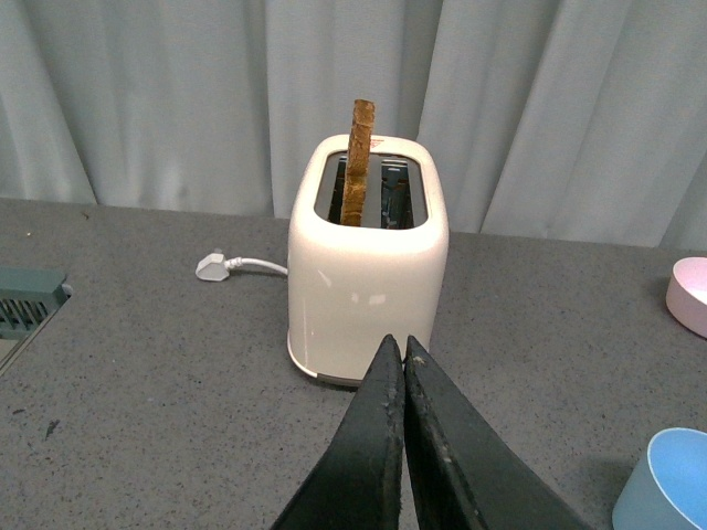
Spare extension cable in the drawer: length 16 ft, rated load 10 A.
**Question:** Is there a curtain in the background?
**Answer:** Yes, there is.

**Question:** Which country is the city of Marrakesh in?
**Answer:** Marrakesh is in Morocco.

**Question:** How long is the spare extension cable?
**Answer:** 16 ft

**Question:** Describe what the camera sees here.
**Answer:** A cream toaster with a slice of bread sticking out sits on a speckled grey surface in front of pale curtains, with cups at the right, a green slotted object at the left and dark gripper jaws in the foreground.

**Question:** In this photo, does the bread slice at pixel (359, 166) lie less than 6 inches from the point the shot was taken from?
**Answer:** No

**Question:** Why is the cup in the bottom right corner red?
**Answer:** It isn't red, the cup in that corner is light blue.

